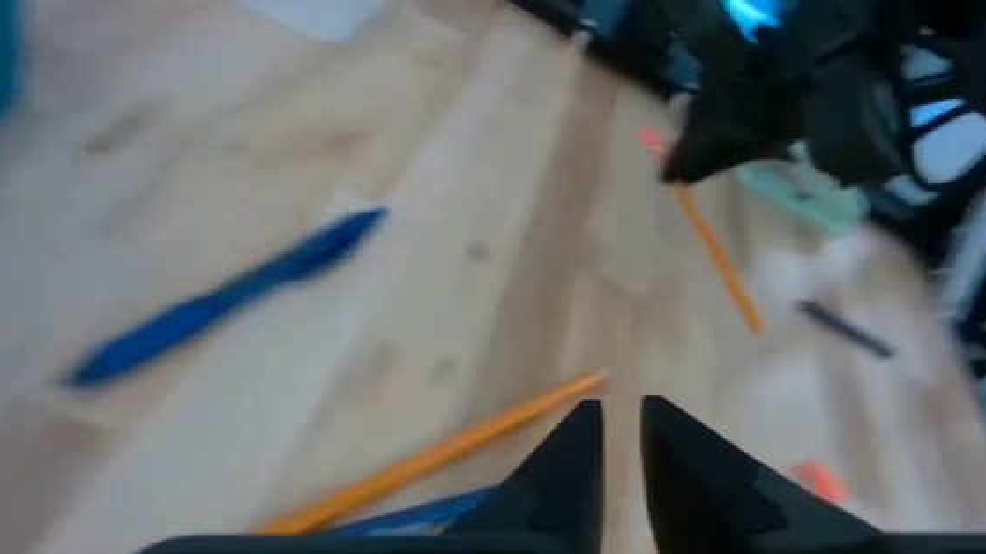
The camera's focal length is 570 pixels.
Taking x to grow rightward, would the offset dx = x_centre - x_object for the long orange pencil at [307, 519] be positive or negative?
Positive
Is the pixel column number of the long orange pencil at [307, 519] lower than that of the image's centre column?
Yes
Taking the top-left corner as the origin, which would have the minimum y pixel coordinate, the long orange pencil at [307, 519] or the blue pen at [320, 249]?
The blue pen
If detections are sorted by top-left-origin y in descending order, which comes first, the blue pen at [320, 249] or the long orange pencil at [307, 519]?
The long orange pencil
